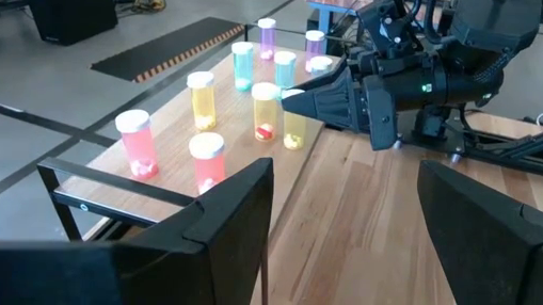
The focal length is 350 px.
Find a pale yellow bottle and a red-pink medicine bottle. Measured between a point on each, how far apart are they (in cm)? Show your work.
Pale yellow bottle: at (202, 79), depth ~ 37.2 cm
Red-pink medicine bottle: at (132, 122), depth ~ 29.7 cm
Gap in the image plane ~ 5.6 cm
Depth gap = 37.2 - 29.7 = 7.5 cm
Total distance = sqrt(gap in the image plane**2 + depth gap**2) = sqrt(5.6**2 + 7.5**2) = 9.4 cm
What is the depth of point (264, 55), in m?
0.569
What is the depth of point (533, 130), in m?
0.726
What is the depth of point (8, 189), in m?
1.552
